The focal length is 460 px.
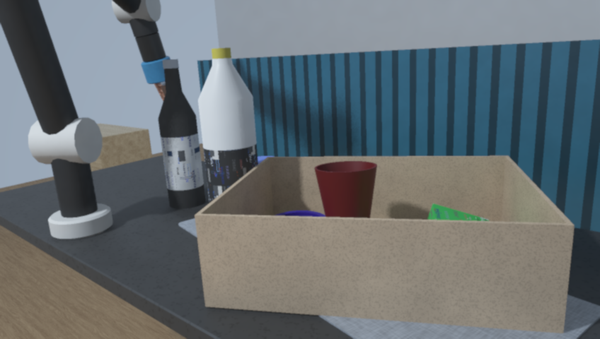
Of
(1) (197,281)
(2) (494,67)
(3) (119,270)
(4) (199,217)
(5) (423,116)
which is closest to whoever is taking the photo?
(4) (199,217)

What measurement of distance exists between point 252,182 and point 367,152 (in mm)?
531

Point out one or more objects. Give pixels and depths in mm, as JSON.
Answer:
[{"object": "cup", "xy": [347, 188], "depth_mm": 622}, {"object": "bottle", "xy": [180, 143], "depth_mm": 910}]

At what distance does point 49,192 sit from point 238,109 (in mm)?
685

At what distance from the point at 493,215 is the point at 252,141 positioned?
16.25 inches

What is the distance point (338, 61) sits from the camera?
118.0 centimetres

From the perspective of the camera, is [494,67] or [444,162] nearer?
[444,162]

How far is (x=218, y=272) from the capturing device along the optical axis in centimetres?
54.5

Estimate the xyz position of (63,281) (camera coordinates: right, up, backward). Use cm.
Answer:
(-125.2, -59.3, -240.8)

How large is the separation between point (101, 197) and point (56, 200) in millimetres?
102

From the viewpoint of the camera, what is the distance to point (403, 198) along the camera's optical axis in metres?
0.78

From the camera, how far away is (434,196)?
30.02 inches

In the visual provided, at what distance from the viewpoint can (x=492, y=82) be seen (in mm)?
942

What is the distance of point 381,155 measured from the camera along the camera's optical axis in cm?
115.8

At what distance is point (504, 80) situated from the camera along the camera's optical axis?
36.46 inches

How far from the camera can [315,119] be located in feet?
4.18

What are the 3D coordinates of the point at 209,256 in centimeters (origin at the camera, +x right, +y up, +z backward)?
(-10.8, -10.3, -54.2)

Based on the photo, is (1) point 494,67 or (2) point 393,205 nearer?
(2) point 393,205
